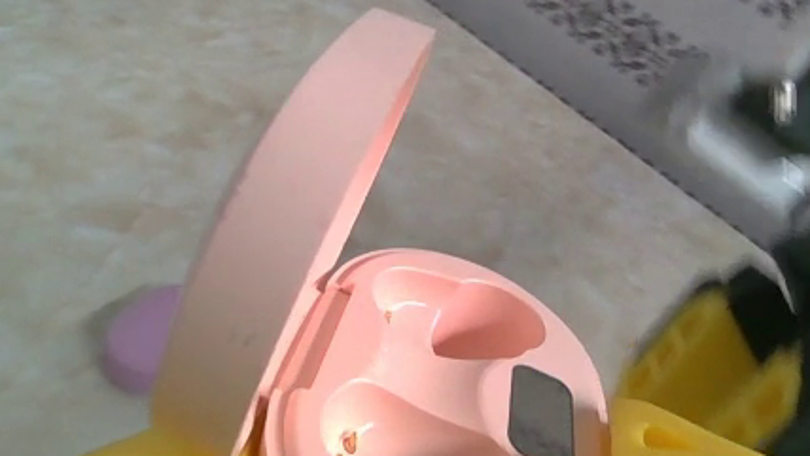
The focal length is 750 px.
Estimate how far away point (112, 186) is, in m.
0.44
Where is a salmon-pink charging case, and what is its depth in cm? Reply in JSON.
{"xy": [417, 403], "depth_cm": 8.4}
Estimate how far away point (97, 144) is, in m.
0.46
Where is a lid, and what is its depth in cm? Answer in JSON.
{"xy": [292, 205], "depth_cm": 7.0}
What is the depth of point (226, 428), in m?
0.07
